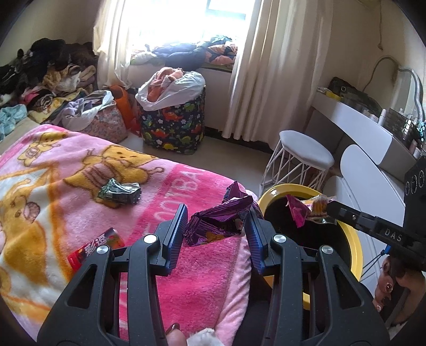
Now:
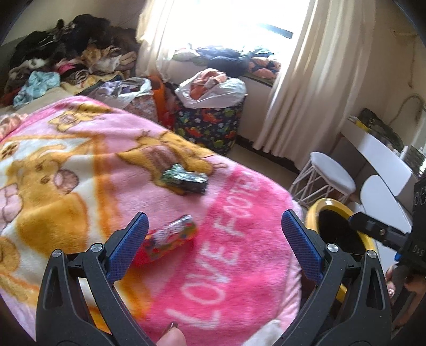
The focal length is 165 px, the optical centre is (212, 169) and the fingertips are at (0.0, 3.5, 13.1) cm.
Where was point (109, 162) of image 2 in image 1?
[58, 189]
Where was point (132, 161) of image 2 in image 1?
[75, 184]
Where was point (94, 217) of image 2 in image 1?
[50, 239]
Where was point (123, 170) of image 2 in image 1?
[68, 193]
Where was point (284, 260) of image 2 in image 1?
[223, 263]
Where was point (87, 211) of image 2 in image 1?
[45, 234]
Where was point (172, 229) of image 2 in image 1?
[98, 242]
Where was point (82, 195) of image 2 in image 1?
[41, 222]
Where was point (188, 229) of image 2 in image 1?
[112, 241]
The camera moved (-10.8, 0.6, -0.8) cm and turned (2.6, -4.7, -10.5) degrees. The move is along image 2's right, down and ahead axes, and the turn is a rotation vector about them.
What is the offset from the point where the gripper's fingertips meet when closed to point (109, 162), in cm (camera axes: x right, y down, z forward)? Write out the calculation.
Match in image 1: (58, 189)
Lens distortion: too large to triangulate
Depth ≈ 24.7 cm
Right of the camera ≈ -18.3 cm
Down from the camera ≈ -1.2 cm
From the fingertips = (right, down, depth) - fingertips = (-18.3, -1.2, 24.7) - (0.0, 3.5, 13.1) = (-18.3, -4.7, 11.6) cm
Between the fingers? no
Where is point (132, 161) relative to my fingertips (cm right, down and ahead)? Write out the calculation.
Match in image 1: (75, 184)
Lens distortion: too large to triangulate
Depth ≈ 26.2 cm
Right of the camera ≈ -14.0 cm
Down from the camera ≈ -1.4 cm
From the fingertips = (right, down, depth) - fingertips = (-14.0, -1.4, 26.2) - (0.0, 3.5, 13.1) = (-14.0, -4.9, 13.1) cm
Between the fingers? no
